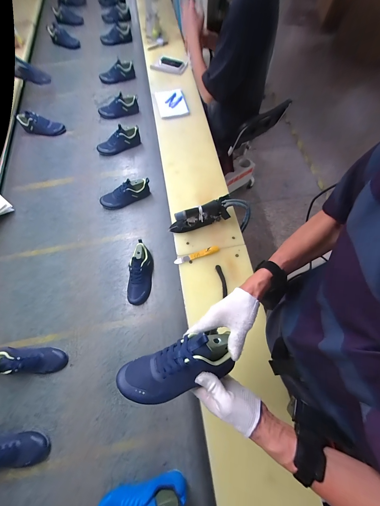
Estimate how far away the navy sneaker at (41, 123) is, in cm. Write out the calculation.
Edge pixels: (16, 115), (63, 133)
Real size parallel to the image plane ≈ 28.0 cm
Size in pixels = √((63 - 16)² + (133 - 115)²) = 50 px
Focal length ≈ 200 px
Distance = focal length · real size / size in pixels = 200 · 28.0 / 50 = 112.0 cm
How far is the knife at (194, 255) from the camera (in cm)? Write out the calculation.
Edge pixels: (174, 263), (219, 248)
Real size parallel to the image plane ≈ 18.1 cm
Size in pixels = √((219 - 174)² + (263 - 248)²) = 47 px
Distance = focal length · real size / size in pixels = 200 · 18.1 / 47 = 77.0 cm
